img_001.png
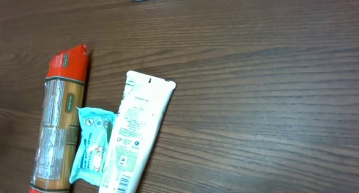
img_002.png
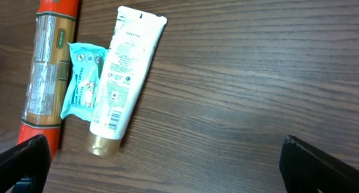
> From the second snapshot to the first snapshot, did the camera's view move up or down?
Up
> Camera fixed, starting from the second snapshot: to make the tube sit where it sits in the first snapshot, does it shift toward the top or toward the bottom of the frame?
Toward the bottom
